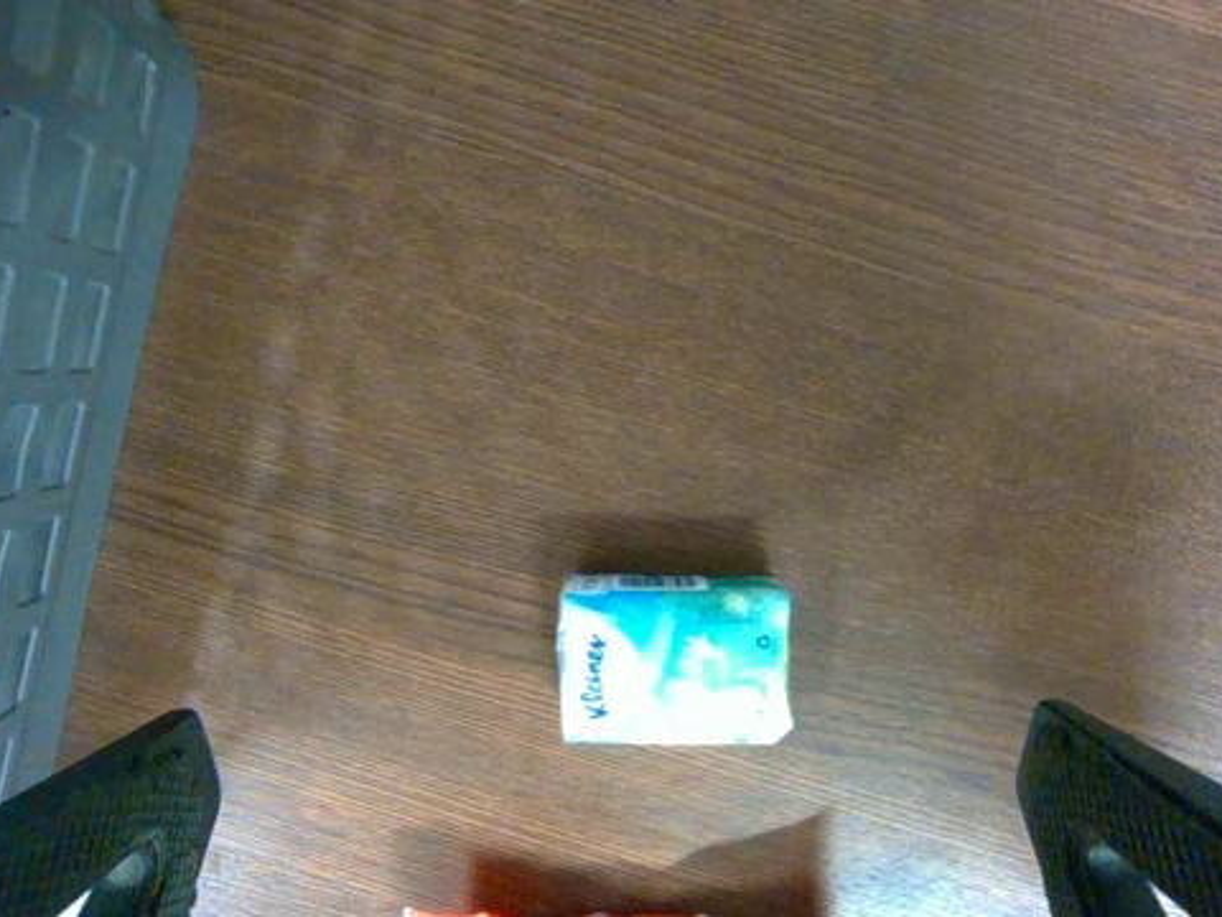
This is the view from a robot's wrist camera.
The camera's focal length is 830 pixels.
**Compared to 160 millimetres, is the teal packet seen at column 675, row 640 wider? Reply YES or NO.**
NO

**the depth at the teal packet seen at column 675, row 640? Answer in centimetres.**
26

